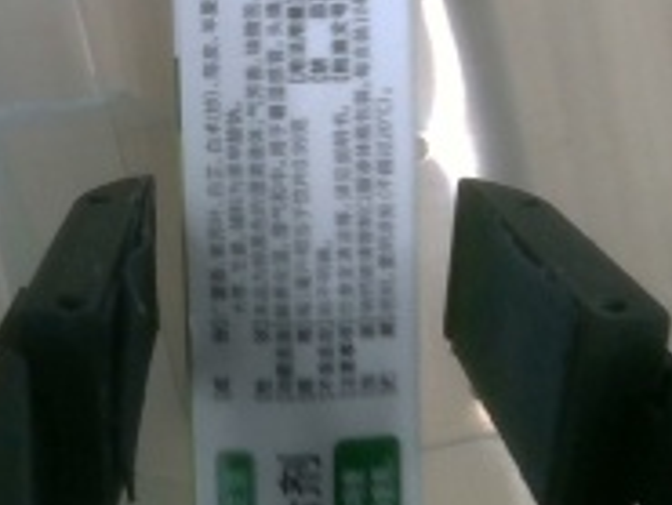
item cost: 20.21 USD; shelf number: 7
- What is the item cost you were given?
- The item cost given is 20.21 USD.
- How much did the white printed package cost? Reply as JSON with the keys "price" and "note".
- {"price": null, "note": "I can't tell what the package cost from the photo."}
- What's the depth to the box near [299, 201]?
- Approx. 8.9 centimetres.
- Camera-to-spot at pixel [492, 441] range?
- Approx. 21.0 centimetres.
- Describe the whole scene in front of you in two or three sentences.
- A white package covered in small Chinese print, with green patches near the bottom of the view, sits between two dark gripper fingers. Behind it is a pale beige surface with a bright glare to the right of the package. The image is somewhat blurry, so most of the print is hard to read.
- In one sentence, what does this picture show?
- It shows a white package with Chinese text and green patches, seen between the two dark fingers of a gripper.
